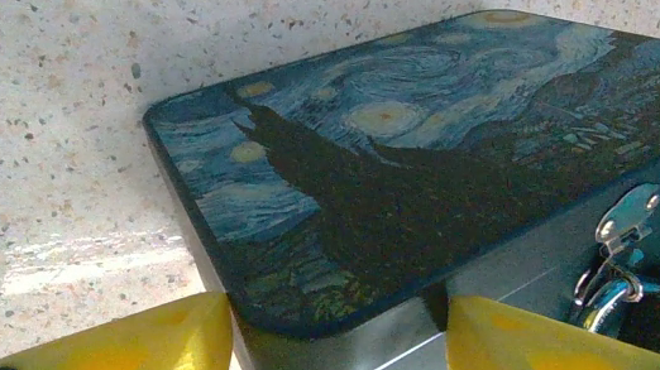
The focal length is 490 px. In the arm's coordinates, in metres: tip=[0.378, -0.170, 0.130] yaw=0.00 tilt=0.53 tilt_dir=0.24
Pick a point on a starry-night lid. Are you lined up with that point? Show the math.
Starry-night lid: pixel (343, 176)
Going straight down, the gripper lands at: (336, 321)
Gap right in the picture ≈ 0.016 m
Gap up in the picture ≈ 0.017 m
Picture right, in the arm's axes = (cos(yaw), sin(yaw)) = (cos(0.00), sin(0.00)) = (1.000, 0.000)
Picture up, in the arm's axes = (-sin(yaw), cos(yaw)) = (0.000, 1.000)
Move = gap right × picture right + gap up × picture up = 0.016 × (1.000, 0.000) + 0.017 × (0.000, 1.000) = (0.016, 0.017) m
Goal = tip + move = (0.378, -0.170) + (0.016, 0.017) = (0.394, -0.153) m
Length of the move = √(0.016² + 0.017²) = 0.023 m
Lined up (within 0.02 m)? 0.023 ≥ 0.02, so no
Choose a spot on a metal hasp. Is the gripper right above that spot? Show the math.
Metal hasp: pixel (610, 283)
Going straight down, the gripper lands at: (336, 321)
Gap right in the picture ≈ 0.067 m
Gap up in the picture ≈ -0.007 m (measured parallel to the ground, though from here the point appears above the landing spot)
Picture right, in the arm's axes = (cos(yaw), sin(yaw)) = (cos(0.00), sin(0.00)) = (1.000, 0.000)
Picture up, in the arm's axes = (-sin(yaw), cos(yaw)) = (0.000, 1.000)
Move = gap right × picture right + gap up × picture up = 0.067 × (1.000, 0.000) + (-0.007) × (0.000, 1.000) = (0.067, -0.007) m
Goal = tip + move = (0.378, -0.170) + (0.067, -0.007) = (0.445, -0.177) m
Length of the move = √(0.067² + (-0.007)²) = 0.067 m
Lined up (within 0.02 m)? 0.067 ≥ 0.02, so no
